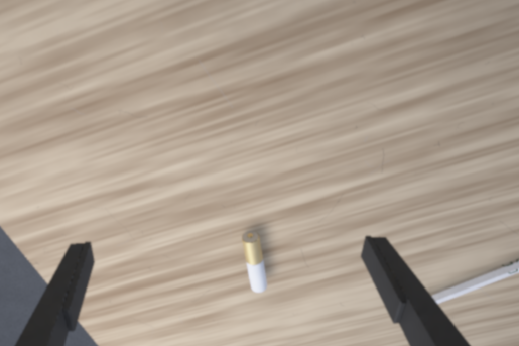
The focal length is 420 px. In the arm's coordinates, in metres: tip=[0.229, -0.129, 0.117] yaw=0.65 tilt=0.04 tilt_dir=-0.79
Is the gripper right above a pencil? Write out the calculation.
Pencil: pixel (480, 279)
Going straight down, the gripper lands at: (216, 140)
Offset right in the picture ≈ 0.173 m
Offset up in the picture ≈ -0.105 m
Picture right, in the arm's axes = (cos(yaw), sin(yaw)) = (cos(0.65), sin(0.65)) = (0.796, 0.605)
Picture up, in the arm's axes = (-sin(yaw), cos(yaw)) = (-0.605, 0.796)
Move = offset right * picture right + offset up * picture up = 0.173 * (0.796, 0.605) + (-0.105) * (-0.605, 0.796) = (0.201, 0.021) m
Goal = tip + move = (0.229, -0.129) + (0.201, 0.021) = (0.430, -0.108) m
Length of the move = sqrt(0.201^2 + 0.021^2) = 0.202 m
Lined up (within 0.02 m)? 0.202 >= 0.02, so no
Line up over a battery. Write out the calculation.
Battery: pixel (254, 260)
Going straight down, the gripper lands at: (216, 140)
Offset right in the picture ≈ 0.023 m
Offset up in the picture ≈ -0.078 m
Picture right, in the arm's axes = (cos(yaw), sin(yaw)) = (cos(0.65), sin(0.65)) = (0.796, 0.605)
Picture up, in the arm's axes = (-sin(yaw), cos(yaw)) = (-0.605, 0.796)
Move = offset right * picture right + offset up * picture up = 0.023 * (0.796, 0.605) + (-0.078) * (-0.605, 0.796) = (0.065, -0.048) m
Goal = tip + move = (0.229, -0.129) + (0.065, -0.048) = (0.294, -0.177) m
Length of the move = sqrt(0.065^2 + (-0.048)^2) = 0.081 m
Already lined up (within 0.02 m)? 0.081 >= 0.02, so no
